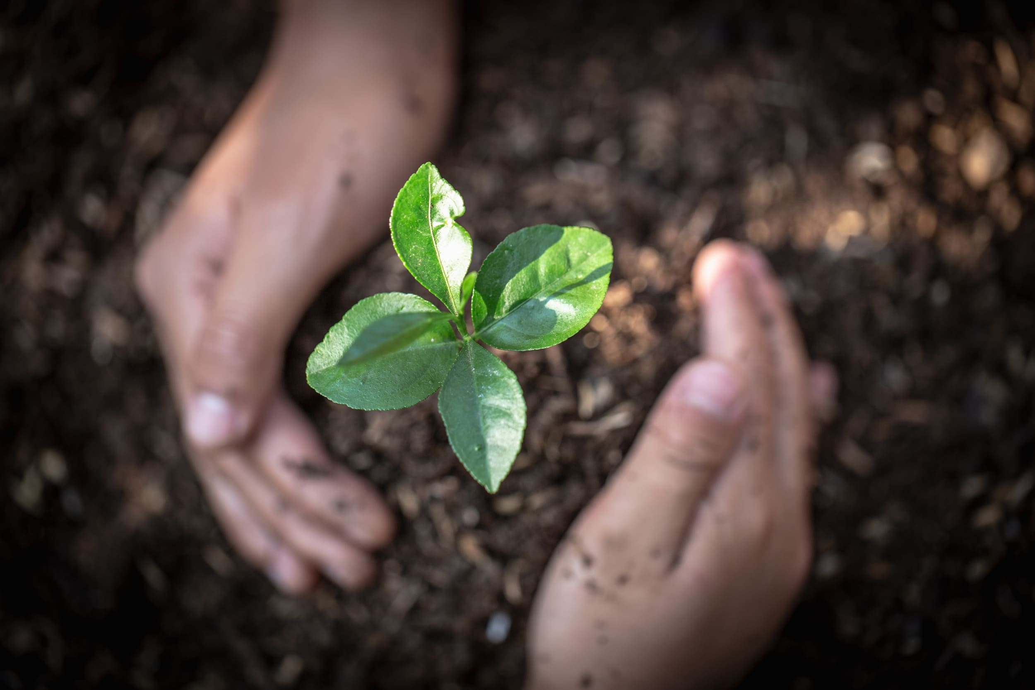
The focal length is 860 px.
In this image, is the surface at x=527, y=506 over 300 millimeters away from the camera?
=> yes
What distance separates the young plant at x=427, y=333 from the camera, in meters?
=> 0.262
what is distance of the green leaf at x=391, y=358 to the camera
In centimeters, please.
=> 25.9
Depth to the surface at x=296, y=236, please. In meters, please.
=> 0.393
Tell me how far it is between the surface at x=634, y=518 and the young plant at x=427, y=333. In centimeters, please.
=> 17.0
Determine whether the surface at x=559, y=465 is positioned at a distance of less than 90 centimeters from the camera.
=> yes
